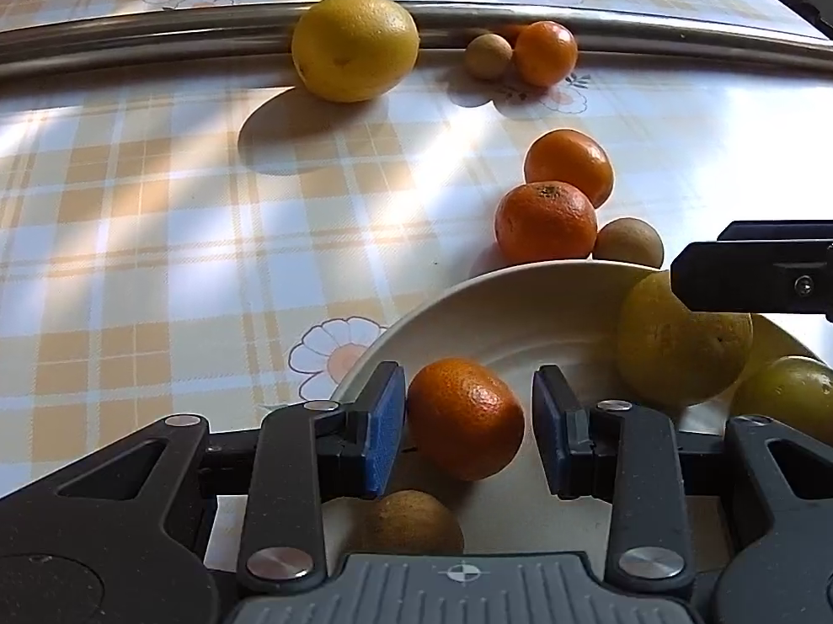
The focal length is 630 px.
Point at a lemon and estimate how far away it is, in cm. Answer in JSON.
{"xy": [352, 45], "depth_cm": 26.5}
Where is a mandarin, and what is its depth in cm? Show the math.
Location: (465, 417)
Edges: (412, 380), (514, 457)
Size in the image = sqrt((514 - 412)**2 + (457 - 380)**2) = 128 px
Real size ~ 3.1 cm
Depth = focal length * real size / size in the image = 630 * 3.1 / 128 = 15.3 cm
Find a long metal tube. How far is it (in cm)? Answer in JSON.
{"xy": [39, 52], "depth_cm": 25.7}
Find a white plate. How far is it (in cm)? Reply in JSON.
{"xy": [516, 322], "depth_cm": 19.9}
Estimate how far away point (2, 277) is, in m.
0.186
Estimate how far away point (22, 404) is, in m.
0.156
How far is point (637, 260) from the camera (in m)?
0.232
